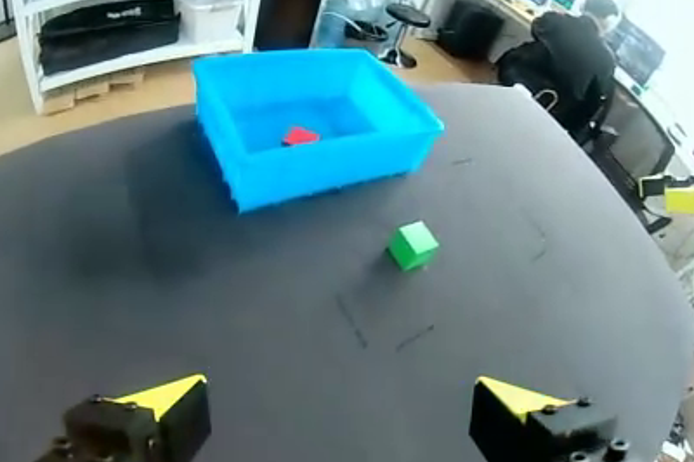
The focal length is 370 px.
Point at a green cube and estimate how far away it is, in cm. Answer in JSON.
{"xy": [413, 245], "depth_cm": 31.5}
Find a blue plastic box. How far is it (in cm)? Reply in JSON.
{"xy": [243, 85], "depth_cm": 37.4}
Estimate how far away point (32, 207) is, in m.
0.259
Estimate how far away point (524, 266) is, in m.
0.385
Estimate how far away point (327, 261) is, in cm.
31.7
